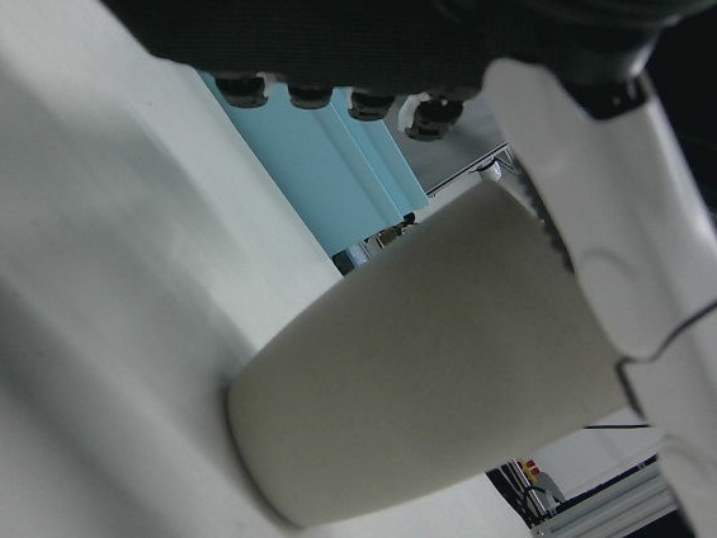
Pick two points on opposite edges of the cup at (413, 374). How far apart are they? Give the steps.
Actual size ≈ 6.4 cm
Endpoints: (360, 266), (464, 477)
Size in pixels = √((464 - 360)² + (477 - 266)²) = 235 px
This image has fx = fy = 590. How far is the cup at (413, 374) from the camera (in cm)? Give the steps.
Depth = focal length × actual size / size in pixels = 590 × 6.4 / 235 = 16.1 cm
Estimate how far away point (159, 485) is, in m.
0.132
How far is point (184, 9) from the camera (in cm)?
7.9
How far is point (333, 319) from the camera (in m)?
0.168
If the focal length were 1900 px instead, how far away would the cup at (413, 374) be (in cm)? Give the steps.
Depth = focal length × actual size / size in pixels = 1900 × 6.4 / 235 = 51.7 cm
